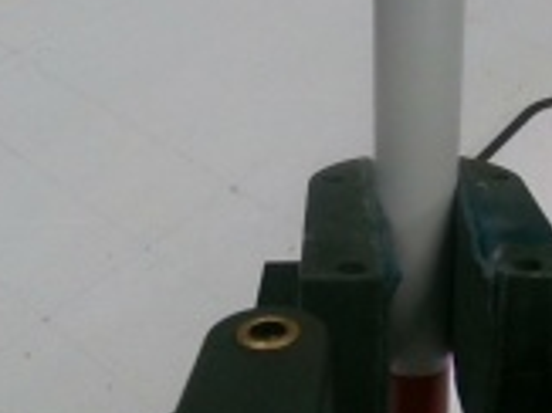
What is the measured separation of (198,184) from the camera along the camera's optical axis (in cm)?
20.6

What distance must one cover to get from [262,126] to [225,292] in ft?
0.214

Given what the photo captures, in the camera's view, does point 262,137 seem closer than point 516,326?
No

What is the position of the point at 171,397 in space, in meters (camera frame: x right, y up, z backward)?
(-0.022, -0.041, -0.156)

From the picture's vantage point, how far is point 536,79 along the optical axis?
23.6 cm

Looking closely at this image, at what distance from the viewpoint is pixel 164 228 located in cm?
19.4

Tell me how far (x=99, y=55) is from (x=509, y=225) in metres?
0.195

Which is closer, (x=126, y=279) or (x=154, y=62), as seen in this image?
(x=126, y=279)

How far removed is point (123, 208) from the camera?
0.201 m

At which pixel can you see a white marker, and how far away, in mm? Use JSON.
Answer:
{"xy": [418, 82], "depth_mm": 94}

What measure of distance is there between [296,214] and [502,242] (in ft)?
0.376

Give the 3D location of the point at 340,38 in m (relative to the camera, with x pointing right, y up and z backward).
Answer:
(0.023, 0.058, -0.258)

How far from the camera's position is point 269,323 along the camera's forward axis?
0.077 meters

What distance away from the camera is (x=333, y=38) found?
25.9 cm

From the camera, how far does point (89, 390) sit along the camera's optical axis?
0.159 metres

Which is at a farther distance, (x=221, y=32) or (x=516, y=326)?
(x=221, y=32)

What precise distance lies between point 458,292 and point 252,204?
10.9 centimetres

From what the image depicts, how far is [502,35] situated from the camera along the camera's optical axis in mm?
257
